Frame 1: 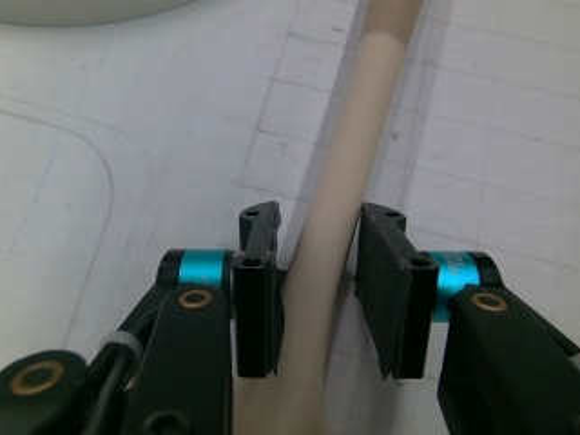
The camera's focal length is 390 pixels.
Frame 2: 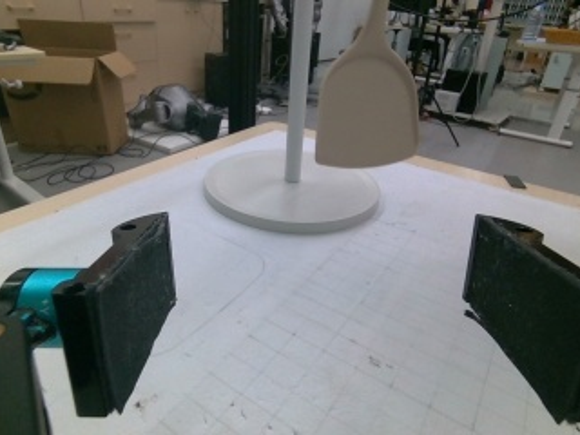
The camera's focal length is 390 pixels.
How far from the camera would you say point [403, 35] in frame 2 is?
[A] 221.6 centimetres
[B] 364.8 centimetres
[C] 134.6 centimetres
[B]
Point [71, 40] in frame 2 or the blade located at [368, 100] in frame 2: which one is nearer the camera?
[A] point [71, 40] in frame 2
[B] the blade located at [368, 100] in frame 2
[B]
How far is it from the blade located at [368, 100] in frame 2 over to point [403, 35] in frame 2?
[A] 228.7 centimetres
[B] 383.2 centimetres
[B]
